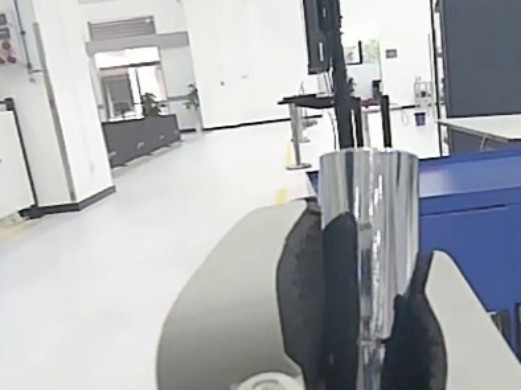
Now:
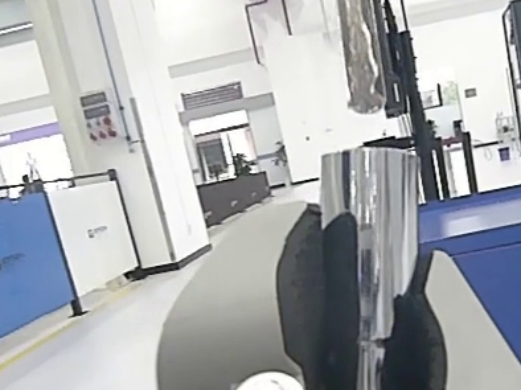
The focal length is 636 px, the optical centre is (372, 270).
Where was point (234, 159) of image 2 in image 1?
[142, 98]
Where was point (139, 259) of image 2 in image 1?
[36, 197]
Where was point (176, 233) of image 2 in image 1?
[77, 172]
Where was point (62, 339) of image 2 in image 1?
out of view
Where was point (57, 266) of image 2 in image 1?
out of view
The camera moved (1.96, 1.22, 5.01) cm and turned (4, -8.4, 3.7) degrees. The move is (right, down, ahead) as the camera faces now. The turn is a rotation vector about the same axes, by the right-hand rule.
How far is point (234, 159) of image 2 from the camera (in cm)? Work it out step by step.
Match in image 1: (142, 98)
Lens distortion: small
Without the rotation = (142, 98) rotated by (-4, 8.4, -3.7) degrees = (237, 162)
Disparity in x = 237 − 234 = 3 px, too small to triangulate
Estimated depth ≈ 734.2 cm
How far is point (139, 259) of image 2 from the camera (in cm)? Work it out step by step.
Match in image 1: (36, 197)
Lens distortion: too large to triangulate
Estimated depth ≈ 609.4 cm
